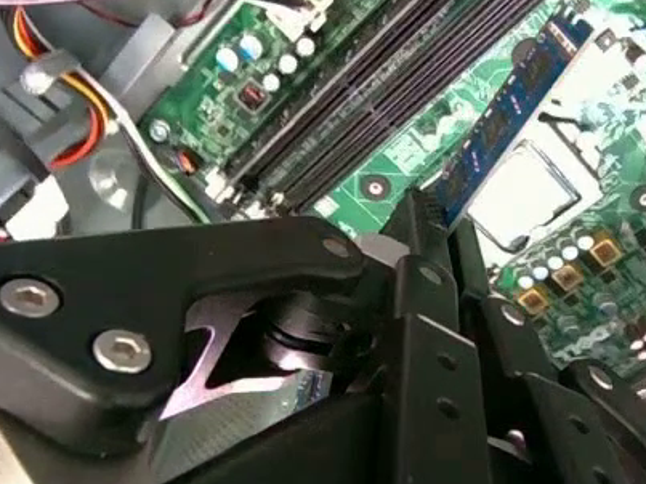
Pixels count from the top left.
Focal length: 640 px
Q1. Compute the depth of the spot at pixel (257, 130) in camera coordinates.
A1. I'd estimate 24.6 cm.

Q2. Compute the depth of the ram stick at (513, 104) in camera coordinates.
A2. I'd estimate 15.6 cm.

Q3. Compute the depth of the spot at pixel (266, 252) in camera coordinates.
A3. I'd estimate 10.7 cm.

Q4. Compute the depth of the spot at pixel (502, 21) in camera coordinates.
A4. I'd estimate 21.0 cm.

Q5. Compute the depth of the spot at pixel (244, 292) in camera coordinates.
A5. I'd estimate 10.0 cm.

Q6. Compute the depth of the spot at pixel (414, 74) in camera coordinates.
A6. I'd estimate 22.2 cm.

